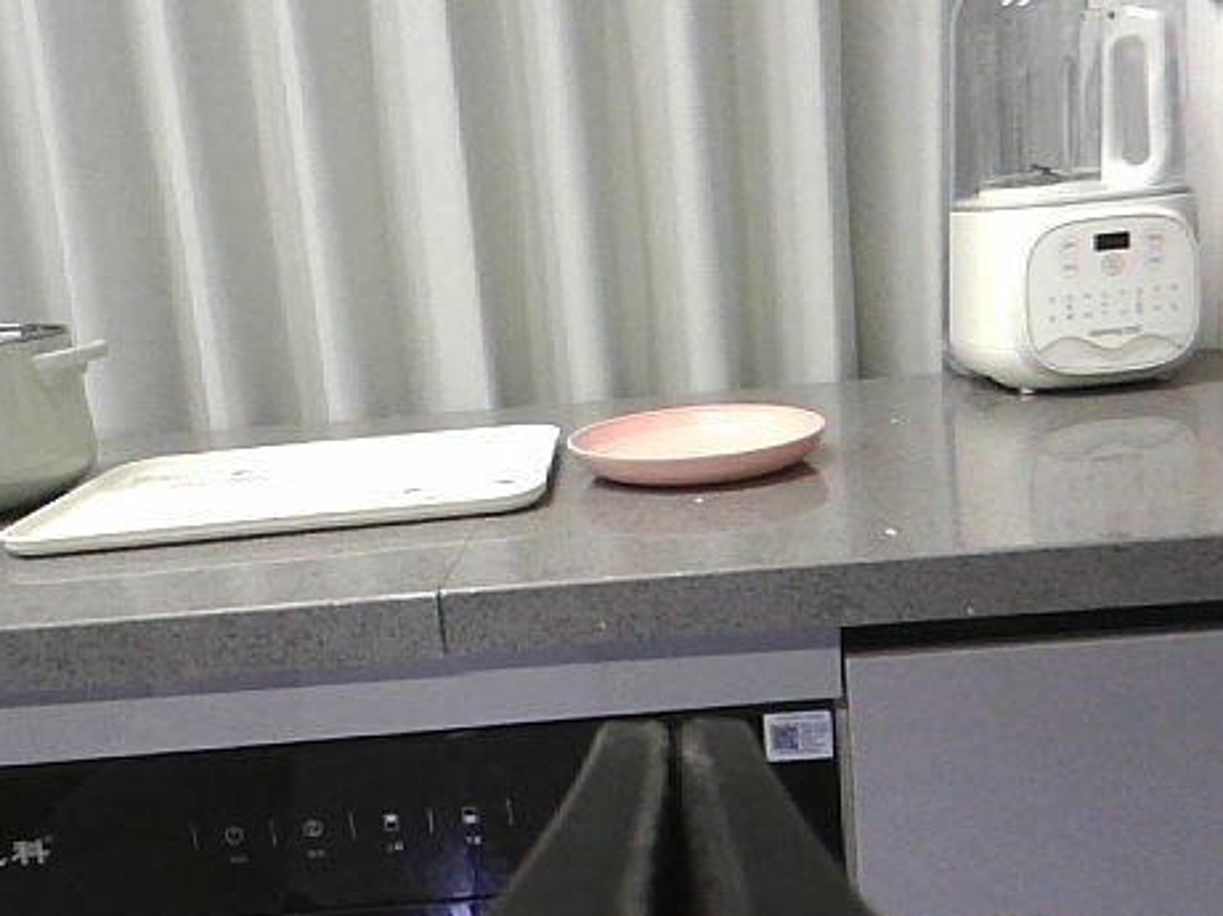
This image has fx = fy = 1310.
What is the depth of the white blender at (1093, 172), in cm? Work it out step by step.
Real size ≈ 20.9 cm
Opposite edges: (951, 172), (1181, 172)
Size in the image = 1181 − 951 = 230 px
Depth = focal length × real size ÷ size in the image = 1310 × 20.9 ÷ 230 = 119.0 cm
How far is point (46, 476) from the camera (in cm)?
102.9
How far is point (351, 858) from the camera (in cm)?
79.5
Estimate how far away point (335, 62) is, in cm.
131.2
